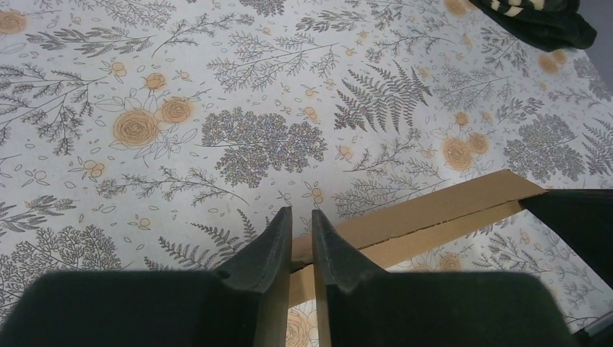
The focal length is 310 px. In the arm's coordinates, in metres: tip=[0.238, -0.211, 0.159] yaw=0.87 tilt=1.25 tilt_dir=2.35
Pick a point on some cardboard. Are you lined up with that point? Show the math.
Cardboard: at (397, 233)
Where the gripper would land, going straight down: (262, 254)
Offset right in the picture ≈ 0.062 m
Offset up in the picture ≈ -0.002 m
Picture right, in the arm's axes = (cos(yaw), sin(yaw)) = (cos(0.87), sin(0.87)) = (0.645, 0.764)
Picture up, in the arm's axes = (-sin(yaw), cos(yaw)) = (-0.764, 0.645)
Move = offset right * picture right + offset up * picture up = 0.062 * (0.645, 0.764) + (-0.002) * (-0.764, 0.645) = (0.042, 0.046) m
Goal = tip + move = (0.238, -0.211) + (0.042, 0.046) = (0.280, -0.165) m
Length of the move = sqrt(0.042^2 + 0.046^2) = 0.062 m
Lined up (within 0.02 m)? 0.062 >= 0.02, so no
